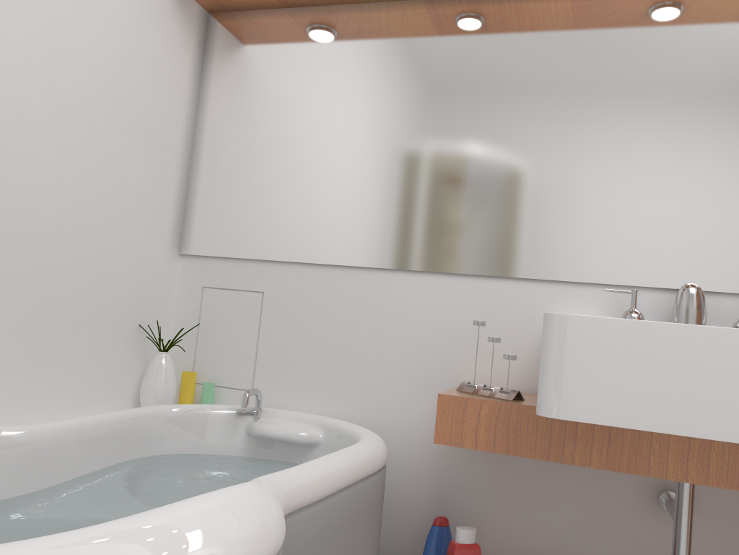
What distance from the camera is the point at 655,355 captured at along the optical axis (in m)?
1.27

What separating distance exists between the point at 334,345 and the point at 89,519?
37.6 inches

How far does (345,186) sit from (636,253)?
2.99 ft

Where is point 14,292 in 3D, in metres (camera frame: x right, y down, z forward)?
(-0.89, 0.04, 1.61)

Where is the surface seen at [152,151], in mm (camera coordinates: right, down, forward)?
(-705, -410, 2082)

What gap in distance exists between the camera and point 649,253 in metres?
1.80

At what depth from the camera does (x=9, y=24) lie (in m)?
1.54

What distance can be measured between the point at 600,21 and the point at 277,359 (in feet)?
4.74

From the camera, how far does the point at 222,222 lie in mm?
2221

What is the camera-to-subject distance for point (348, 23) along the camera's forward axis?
84.7 inches

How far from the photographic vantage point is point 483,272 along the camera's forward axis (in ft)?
6.33

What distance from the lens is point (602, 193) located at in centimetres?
185

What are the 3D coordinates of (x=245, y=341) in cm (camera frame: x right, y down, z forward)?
(-42, 22, 216)

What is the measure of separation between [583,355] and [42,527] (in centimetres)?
109

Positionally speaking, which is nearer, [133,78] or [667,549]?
[667,549]

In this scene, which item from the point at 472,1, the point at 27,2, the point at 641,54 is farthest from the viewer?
the point at 472,1

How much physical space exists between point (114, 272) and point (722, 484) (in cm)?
171

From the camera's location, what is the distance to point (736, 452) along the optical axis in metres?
1.38

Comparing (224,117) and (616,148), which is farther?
(224,117)

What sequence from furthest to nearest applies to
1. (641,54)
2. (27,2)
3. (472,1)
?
(472,1) > (641,54) > (27,2)

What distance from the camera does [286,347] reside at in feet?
6.93

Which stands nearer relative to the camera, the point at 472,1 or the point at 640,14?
the point at 640,14

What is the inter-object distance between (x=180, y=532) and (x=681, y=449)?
1.19 m
